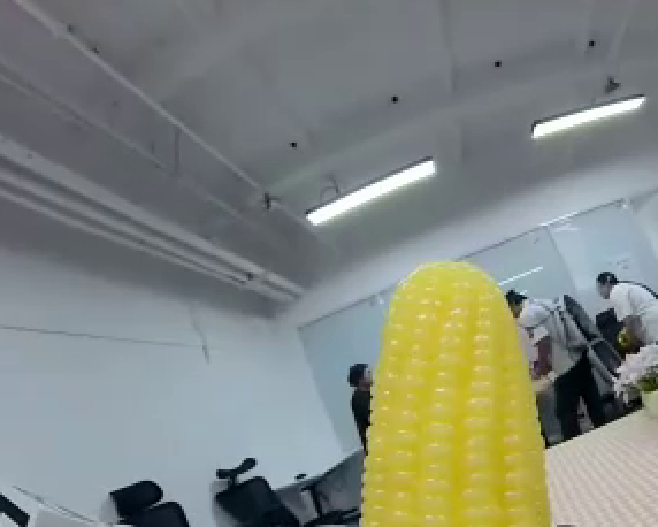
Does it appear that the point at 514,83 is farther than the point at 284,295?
No

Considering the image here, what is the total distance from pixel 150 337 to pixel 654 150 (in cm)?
568.9

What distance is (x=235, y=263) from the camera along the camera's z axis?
3.229m

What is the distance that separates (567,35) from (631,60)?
84.1 centimetres

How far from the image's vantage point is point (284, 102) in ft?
10.219

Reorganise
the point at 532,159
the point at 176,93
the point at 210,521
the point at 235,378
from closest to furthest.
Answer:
the point at 210,521, the point at 176,93, the point at 235,378, the point at 532,159

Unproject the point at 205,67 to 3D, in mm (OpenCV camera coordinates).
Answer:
(-964, -1439, 2646)

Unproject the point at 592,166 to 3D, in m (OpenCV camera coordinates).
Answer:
(3.001, -1.362, 3.435)

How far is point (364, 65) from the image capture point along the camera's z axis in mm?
2935

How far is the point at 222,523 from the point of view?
213.5cm

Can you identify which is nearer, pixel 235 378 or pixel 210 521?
pixel 210 521

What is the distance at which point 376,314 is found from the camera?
3955 millimetres

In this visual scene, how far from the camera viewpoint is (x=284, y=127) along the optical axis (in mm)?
3358

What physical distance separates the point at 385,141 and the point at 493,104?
3.685 feet

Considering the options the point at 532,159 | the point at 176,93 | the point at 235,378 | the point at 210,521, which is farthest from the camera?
the point at 532,159

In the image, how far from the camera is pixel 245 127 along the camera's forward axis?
10.615 feet

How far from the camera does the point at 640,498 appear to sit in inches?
12.42

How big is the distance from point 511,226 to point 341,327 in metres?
2.292

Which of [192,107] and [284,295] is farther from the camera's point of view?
[284,295]

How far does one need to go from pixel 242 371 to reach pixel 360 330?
1.358m

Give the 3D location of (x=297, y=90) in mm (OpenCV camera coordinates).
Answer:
(-317, -1447, 3045)

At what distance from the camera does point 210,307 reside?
11.659 feet

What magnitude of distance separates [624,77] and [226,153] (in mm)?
4162
